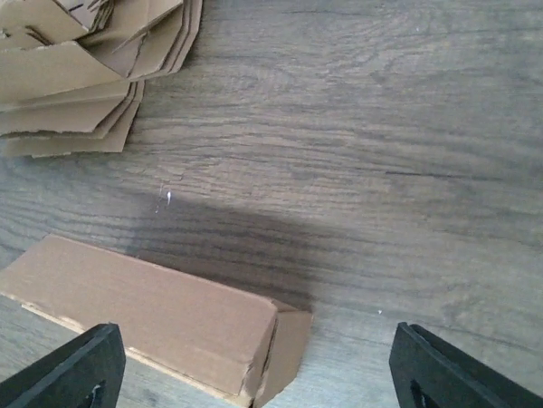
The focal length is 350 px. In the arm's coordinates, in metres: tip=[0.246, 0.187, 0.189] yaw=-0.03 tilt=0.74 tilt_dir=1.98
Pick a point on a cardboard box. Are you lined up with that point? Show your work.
Cardboard box: pixel (232, 342)
Spot straight below the gripper: (344, 314)
Offset right in the image ≈ -0.040 m
Offset up in the image ≈ -0.009 m
Image right, in the arm's axes = (cos(yaw), sin(yaw)) = (cos(-0.03), sin(-0.03)) = (1.000, -0.030)
Image up, in the arm's axes = (-sin(yaw), cos(yaw)) = (0.030, 1.000)
Move = offset right × image right + offset up × image up = -0.040 × (1.000, -0.030) + (-0.009) × (0.030, 1.000) = (-0.040, -0.008) m
New position = tip + move = (0.246, 0.187) + (-0.040, -0.008) = (0.206, 0.179) m
Distance to move = √((-0.040)² + (-0.008)²) = 0.041 m
Lined up (within 0.02 m)? 0.041 ≥ 0.02, so no
